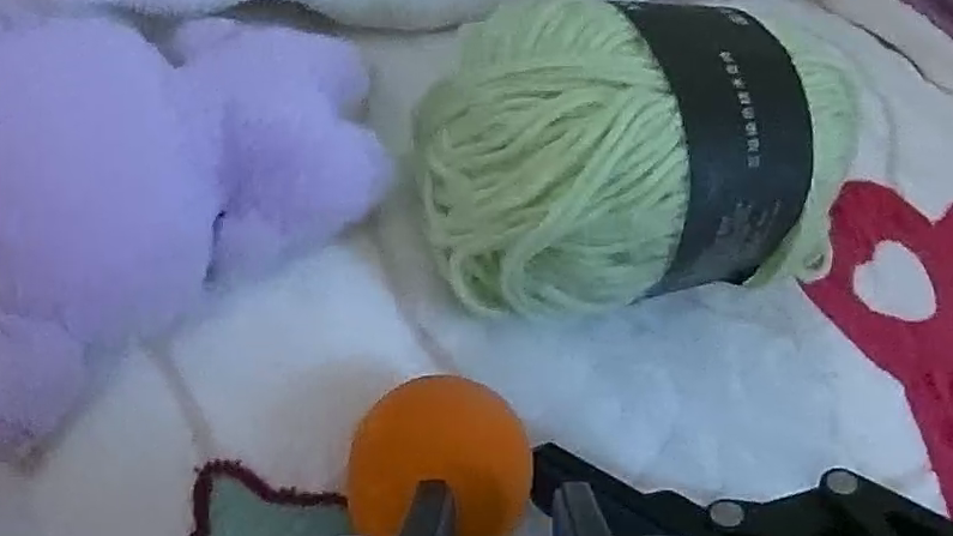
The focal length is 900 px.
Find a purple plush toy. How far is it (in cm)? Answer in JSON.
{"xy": [109, 180], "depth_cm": 17.0}
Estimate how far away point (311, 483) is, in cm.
19.2
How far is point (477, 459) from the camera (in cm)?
16.3
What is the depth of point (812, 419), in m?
0.250
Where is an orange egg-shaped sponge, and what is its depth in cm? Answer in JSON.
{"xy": [448, 428], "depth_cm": 16.5}
